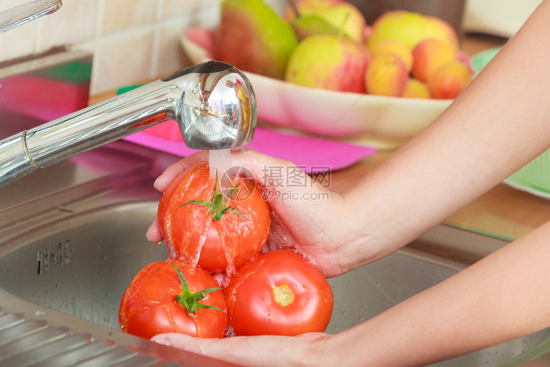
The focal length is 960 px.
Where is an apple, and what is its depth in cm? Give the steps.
Position in the image: (411, 29)
Endpoints: (371, 26), (455, 32)
Span in pixels = sqrt((455 - 371)^2 + (32 - 26)^2) = 84 px
Real span: about 9.0 cm
Distance from the camera = focal length * real span / span in pixels = 960 * 9.0 / 84 = 102.9 cm
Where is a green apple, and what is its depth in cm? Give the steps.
Position in the image: (329, 64)
Endpoints: (288, 62), (366, 66)
Span in pixels = sqrt((366 - 288)^2 + (66 - 62)^2) = 78 px
Real span: about 7.5 cm
Distance from the camera = focal length * real span / span in pixels = 960 * 7.5 / 78 = 92.3 cm
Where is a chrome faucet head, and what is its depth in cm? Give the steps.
Position in the image: (215, 106)
Endpoints: (197, 64), (233, 147)
Span in pixels = sqrt((233 - 197)^2 + (147 - 64)^2) = 90 px
Real span: about 5.6 cm
Distance from the camera = focal length * real span / span in pixels = 960 * 5.6 / 90 = 59.7 cm
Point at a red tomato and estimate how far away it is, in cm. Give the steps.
Position in the image: (212, 222)
Endpoints: (161, 199), (262, 246)
Span in pixels = sqrt((262 - 161)^2 + (246 - 199)^2) = 111 px
Real span: about 7.6 cm
Distance from the camera = focal length * real span / span in pixels = 960 * 7.6 / 111 = 65.7 cm
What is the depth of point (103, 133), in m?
0.612
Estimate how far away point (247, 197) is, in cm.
66.5
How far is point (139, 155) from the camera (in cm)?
83.7
